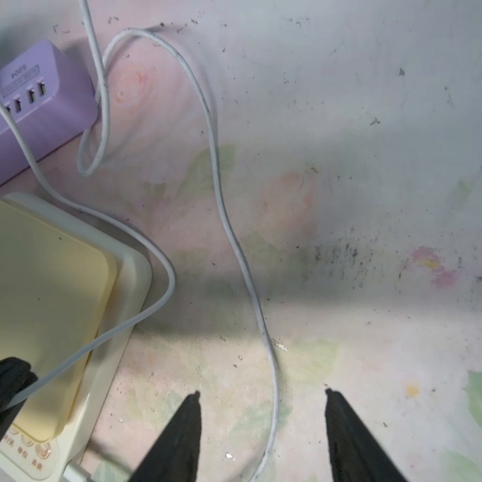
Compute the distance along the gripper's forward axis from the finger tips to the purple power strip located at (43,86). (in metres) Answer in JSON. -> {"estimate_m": 0.158}
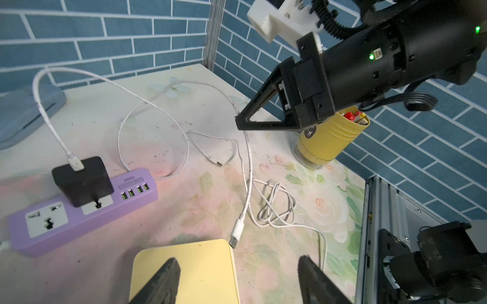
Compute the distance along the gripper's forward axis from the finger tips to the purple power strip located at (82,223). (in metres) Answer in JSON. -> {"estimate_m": 0.099}
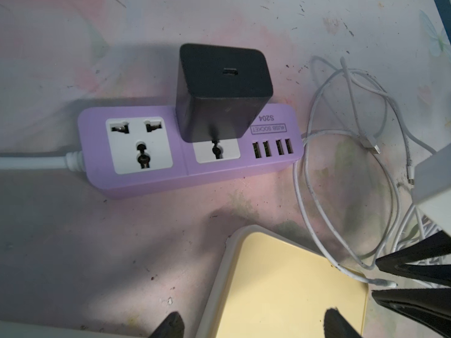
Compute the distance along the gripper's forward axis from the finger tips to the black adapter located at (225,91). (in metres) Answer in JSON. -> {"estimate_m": 0.053}
